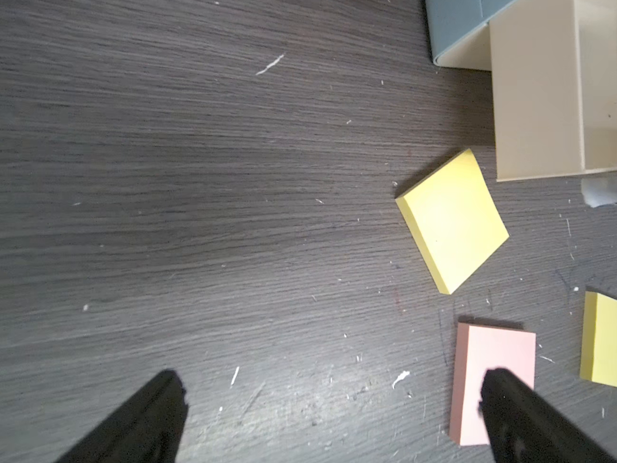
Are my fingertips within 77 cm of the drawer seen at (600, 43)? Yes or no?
yes
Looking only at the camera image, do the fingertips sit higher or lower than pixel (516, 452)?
higher
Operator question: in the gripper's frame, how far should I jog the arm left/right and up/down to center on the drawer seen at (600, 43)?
22.1 cm right, 8.3 cm up
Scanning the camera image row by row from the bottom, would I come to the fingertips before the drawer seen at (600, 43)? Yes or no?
yes
